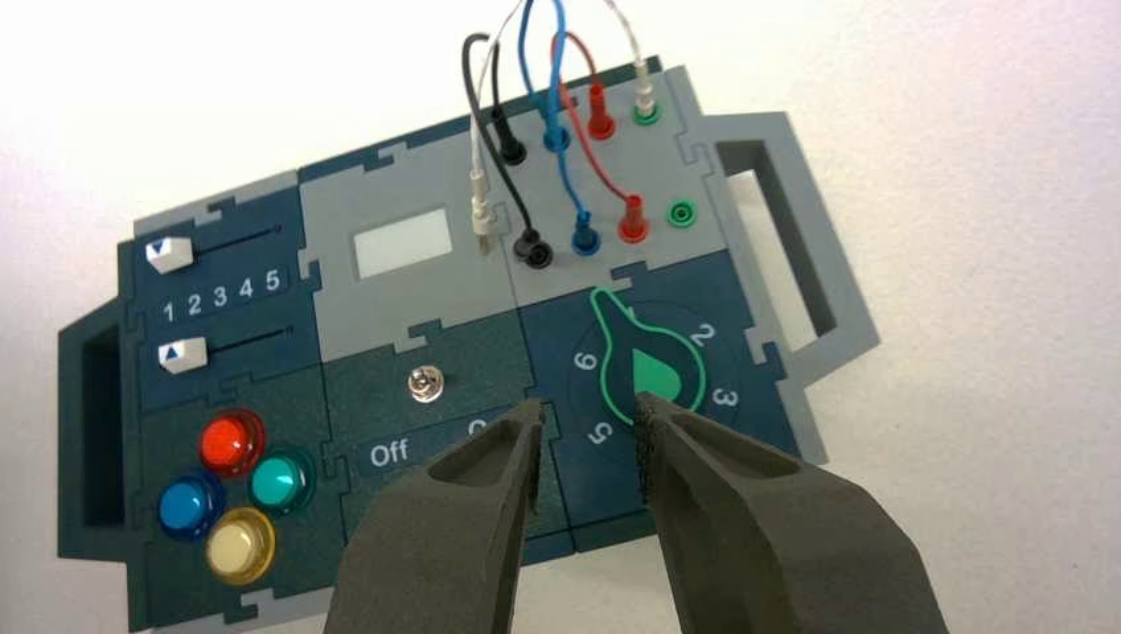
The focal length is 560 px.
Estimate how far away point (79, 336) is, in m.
0.294
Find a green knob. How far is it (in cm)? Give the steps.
Position in the image: (647, 363)
Opposite edges: (602, 358), (697, 348)
Span in the image = √((697 − 602)² + (358 − 348)²) = 96 px
True span ≈ 3.8 cm
Distance = focal length × true span / span in the image = 560 × 3.8 / 96 = 22.2 cm
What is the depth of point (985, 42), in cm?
30.2
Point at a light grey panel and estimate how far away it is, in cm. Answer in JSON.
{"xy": [331, 263], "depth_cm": 28.2}
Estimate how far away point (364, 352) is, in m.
0.268
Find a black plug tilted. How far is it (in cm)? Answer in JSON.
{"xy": [526, 245], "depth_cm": 26.5}
